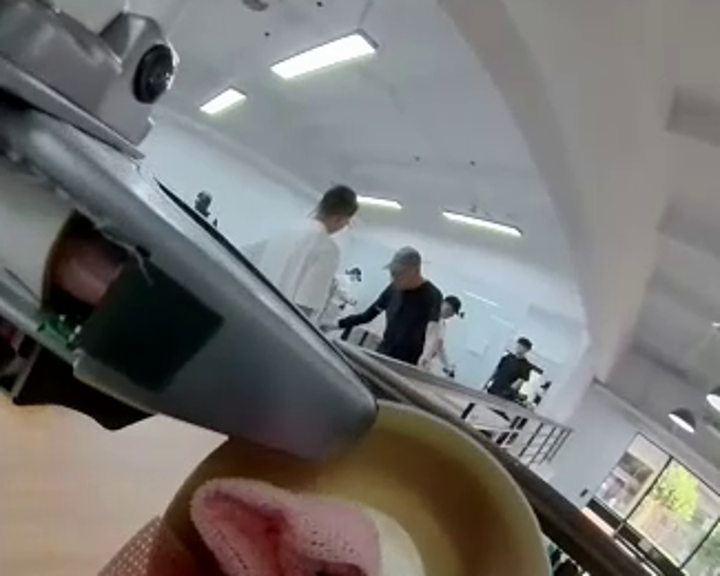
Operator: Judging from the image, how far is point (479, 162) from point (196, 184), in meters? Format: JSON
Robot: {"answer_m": 4.52}
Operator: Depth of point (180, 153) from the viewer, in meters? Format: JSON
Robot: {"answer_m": 5.42}
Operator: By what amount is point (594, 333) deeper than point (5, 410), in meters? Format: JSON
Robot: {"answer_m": 3.61}
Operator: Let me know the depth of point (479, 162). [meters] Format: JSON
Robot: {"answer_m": 5.00}
